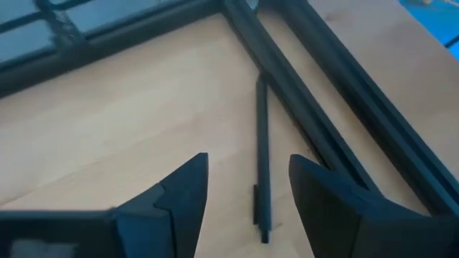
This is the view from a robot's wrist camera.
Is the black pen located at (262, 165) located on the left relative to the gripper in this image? no
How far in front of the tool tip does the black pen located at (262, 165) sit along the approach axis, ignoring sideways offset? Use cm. around 7.4 cm
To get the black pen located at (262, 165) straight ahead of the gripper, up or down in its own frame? down
